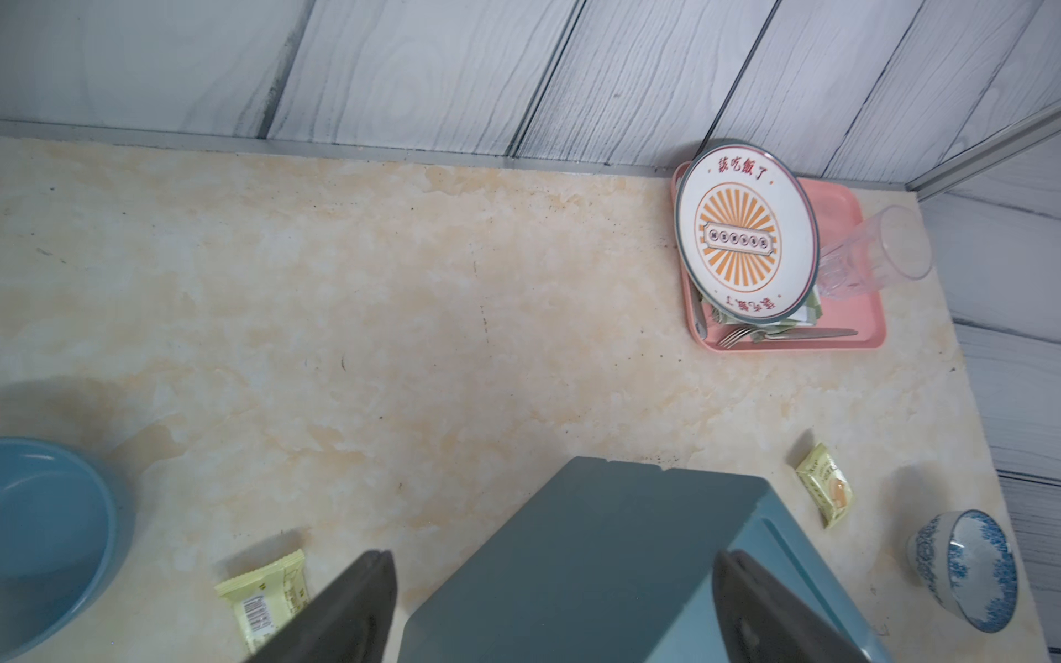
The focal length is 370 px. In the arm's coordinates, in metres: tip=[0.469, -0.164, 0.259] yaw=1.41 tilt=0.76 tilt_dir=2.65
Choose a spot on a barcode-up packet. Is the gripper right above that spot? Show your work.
Barcode-up packet: at (267, 595)
Spot straight below the gripper: (457, 479)
Offset right in the image: about -0.129 m
Offset up in the image: about -0.068 m
Image right, in the arm's axes = (cos(yaw), sin(yaw)) = (cos(1.41), sin(1.41)) = (0.160, 0.987)
Image up, in the arm's axes = (-sin(yaw), cos(yaw)) = (-0.987, 0.160)
Move = offset right * image right + offset up * image up = -0.129 * (0.160, 0.987) + (-0.068) * (-0.987, 0.160) = (0.046, -0.138) m
New position = tip + move = (0.469, -0.164) + (0.046, -0.138) = (0.515, -0.302) m
Distance to move = sqrt(0.046^2 + (-0.138)^2) = 0.145 m
Lined up (within 0.02 m)? 0.145 >= 0.02, so no
